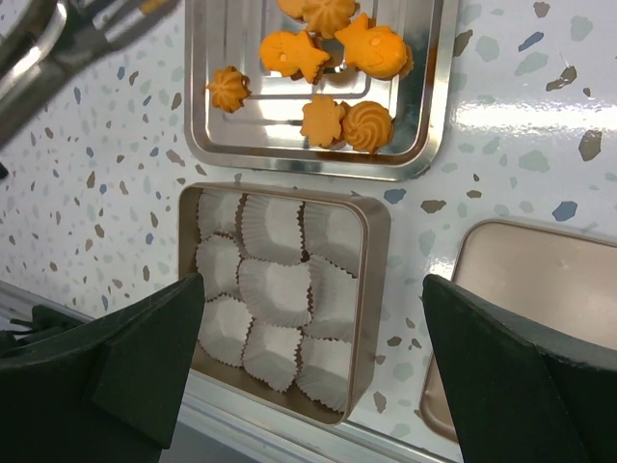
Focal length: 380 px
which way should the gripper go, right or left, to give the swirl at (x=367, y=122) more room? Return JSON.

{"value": "left"}

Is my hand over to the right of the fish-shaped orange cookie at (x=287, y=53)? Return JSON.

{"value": true}

